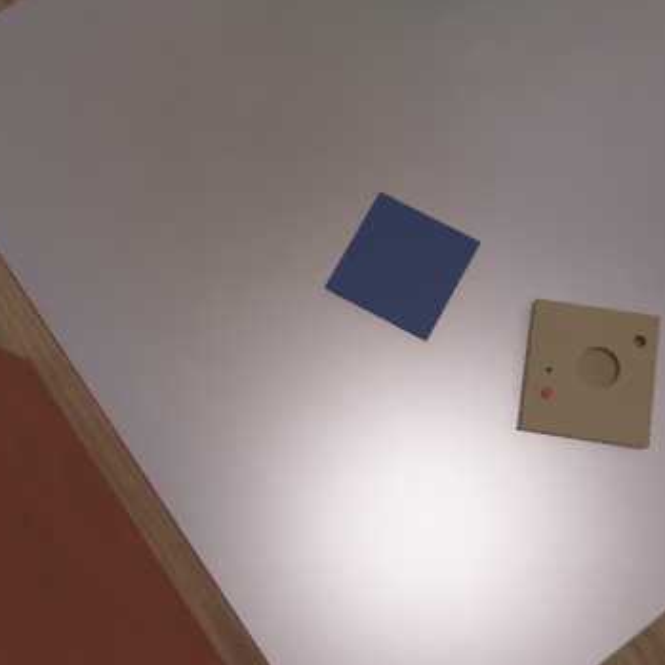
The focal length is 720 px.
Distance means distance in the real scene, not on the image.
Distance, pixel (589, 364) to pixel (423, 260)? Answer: 147 mm
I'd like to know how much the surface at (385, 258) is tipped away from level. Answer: 0 degrees
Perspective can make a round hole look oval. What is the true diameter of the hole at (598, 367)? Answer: 31 mm
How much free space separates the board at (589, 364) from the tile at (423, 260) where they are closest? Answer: 57 mm
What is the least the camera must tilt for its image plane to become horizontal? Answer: 14 degrees
